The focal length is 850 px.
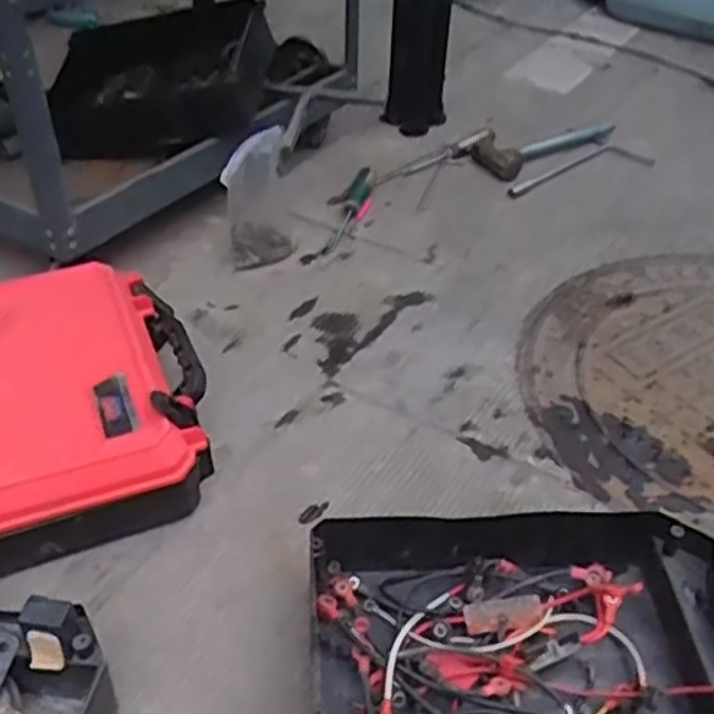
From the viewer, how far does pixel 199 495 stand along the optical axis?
34.54 inches

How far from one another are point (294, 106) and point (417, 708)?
1.002 meters

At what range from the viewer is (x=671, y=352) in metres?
1.138

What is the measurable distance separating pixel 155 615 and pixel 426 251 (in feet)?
2.302

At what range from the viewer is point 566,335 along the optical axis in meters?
1.138

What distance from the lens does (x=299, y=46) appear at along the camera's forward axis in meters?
1.511

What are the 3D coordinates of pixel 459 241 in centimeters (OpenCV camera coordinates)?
(15.4, -17.4, 128.1)

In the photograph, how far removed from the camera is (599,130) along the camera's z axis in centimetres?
162.8

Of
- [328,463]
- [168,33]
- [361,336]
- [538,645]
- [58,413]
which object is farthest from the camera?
[168,33]

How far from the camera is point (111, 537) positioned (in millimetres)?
813

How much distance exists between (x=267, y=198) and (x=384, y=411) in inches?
16.17

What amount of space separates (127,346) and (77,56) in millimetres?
752

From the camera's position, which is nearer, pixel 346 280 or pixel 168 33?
pixel 346 280

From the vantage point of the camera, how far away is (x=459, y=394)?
102.6cm

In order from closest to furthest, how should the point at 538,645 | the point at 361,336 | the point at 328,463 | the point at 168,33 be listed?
the point at 538,645, the point at 328,463, the point at 361,336, the point at 168,33

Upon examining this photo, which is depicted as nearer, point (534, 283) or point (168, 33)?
point (534, 283)

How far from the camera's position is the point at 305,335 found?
1121 mm

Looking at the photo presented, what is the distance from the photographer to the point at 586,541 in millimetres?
819

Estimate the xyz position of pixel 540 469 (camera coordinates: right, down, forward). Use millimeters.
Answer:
(202, 124, 929)

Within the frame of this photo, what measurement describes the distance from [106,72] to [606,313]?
2.964 ft

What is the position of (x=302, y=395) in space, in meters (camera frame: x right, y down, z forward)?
(-0.066, 0.047, 1.022)

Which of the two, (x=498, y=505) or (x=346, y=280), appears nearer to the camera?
(x=498, y=505)

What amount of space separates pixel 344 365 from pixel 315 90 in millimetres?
527
